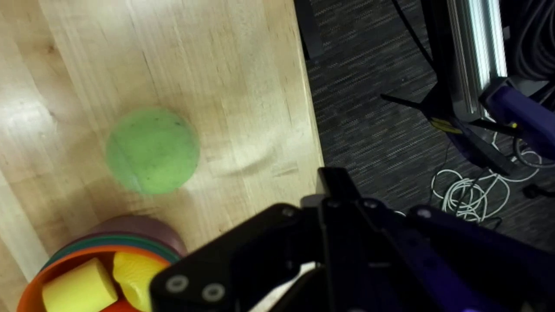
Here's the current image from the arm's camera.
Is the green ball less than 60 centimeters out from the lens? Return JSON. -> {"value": true}
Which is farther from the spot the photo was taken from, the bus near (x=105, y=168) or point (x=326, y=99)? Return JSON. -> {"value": null}
